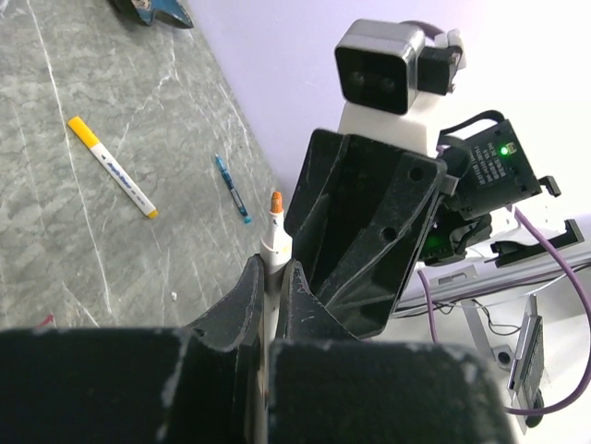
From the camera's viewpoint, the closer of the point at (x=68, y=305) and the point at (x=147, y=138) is the point at (x=68, y=305).
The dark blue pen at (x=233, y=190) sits 58 centimetres from the camera.
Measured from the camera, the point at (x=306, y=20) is 69 centimetres away.
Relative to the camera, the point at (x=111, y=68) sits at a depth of 43 centimetres.
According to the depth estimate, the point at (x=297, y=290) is 11 centimetres from the camera.
